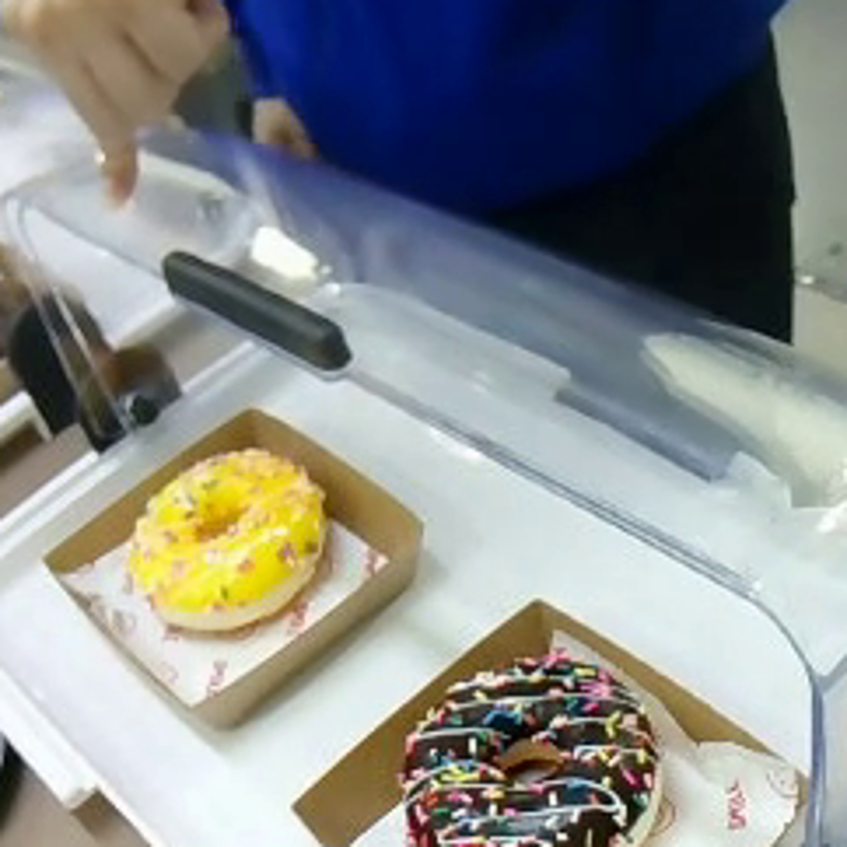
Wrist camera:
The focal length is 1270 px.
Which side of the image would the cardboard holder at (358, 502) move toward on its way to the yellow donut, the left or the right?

left

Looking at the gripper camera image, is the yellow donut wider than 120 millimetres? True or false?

false

